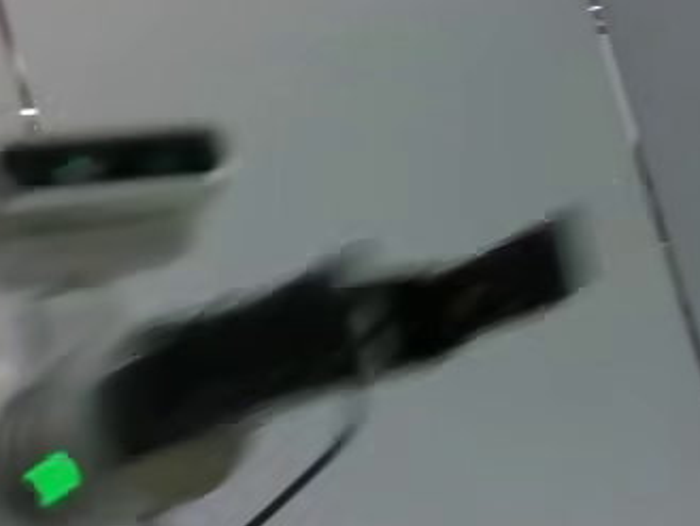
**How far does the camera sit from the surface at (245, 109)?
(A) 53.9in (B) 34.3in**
B

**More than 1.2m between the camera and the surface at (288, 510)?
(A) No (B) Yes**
A

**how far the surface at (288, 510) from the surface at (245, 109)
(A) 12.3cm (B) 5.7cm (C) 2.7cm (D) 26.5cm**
D

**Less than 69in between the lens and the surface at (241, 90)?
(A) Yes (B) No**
A

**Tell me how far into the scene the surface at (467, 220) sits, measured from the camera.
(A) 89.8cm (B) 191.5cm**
A

